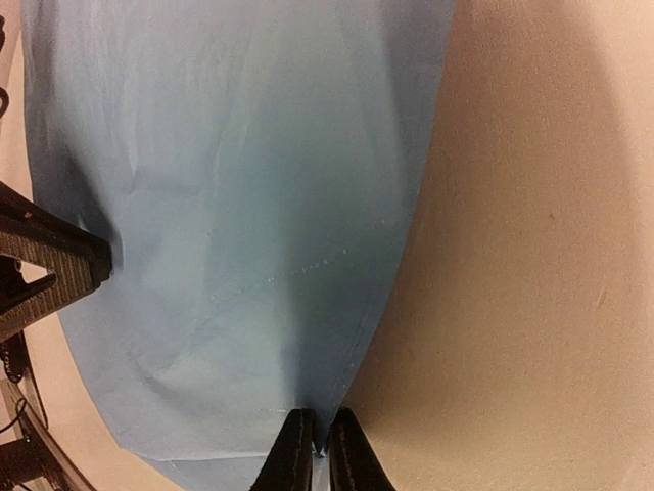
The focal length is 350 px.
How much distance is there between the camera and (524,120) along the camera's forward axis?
66 mm

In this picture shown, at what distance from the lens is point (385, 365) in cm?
8.8

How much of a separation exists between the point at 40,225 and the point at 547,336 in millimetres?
168

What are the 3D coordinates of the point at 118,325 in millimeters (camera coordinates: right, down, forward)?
(-95, 38, 145)

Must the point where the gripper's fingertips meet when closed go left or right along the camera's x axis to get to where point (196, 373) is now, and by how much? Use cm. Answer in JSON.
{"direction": "left", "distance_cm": 4.8}

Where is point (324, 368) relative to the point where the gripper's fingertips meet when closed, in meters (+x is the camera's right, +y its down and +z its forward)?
(-0.001, -0.017, 0.002)

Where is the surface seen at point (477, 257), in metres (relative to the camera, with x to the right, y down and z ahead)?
(0.036, 0.003, 0.074)

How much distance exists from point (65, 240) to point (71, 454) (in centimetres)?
35.5

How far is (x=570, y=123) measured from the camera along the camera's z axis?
6.1 cm

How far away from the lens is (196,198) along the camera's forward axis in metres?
0.11

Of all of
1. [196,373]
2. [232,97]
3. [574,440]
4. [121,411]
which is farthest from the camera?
[121,411]

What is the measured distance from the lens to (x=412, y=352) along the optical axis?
0.08 meters

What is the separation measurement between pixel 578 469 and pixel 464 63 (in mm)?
106

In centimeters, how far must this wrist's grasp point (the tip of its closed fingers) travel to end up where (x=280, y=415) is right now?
1.8

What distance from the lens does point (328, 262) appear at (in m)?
0.09

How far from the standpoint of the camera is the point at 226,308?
10.8cm

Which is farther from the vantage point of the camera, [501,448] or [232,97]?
[232,97]

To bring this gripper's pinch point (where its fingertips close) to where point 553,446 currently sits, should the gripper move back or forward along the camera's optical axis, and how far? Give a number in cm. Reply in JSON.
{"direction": "back", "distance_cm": 2.9}

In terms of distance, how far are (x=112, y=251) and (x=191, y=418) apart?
0.08 metres

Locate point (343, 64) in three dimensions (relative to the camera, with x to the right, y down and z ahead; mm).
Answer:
(6, -46, 82)

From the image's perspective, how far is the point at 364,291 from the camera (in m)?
0.09

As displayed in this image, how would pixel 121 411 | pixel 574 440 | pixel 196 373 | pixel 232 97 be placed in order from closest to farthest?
pixel 574 440 < pixel 232 97 < pixel 196 373 < pixel 121 411

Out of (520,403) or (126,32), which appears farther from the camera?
(126,32)

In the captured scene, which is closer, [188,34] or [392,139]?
[392,139]

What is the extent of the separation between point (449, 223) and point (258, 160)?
0.178ft

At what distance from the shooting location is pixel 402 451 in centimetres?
8.6

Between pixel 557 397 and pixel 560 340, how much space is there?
0.048 feet
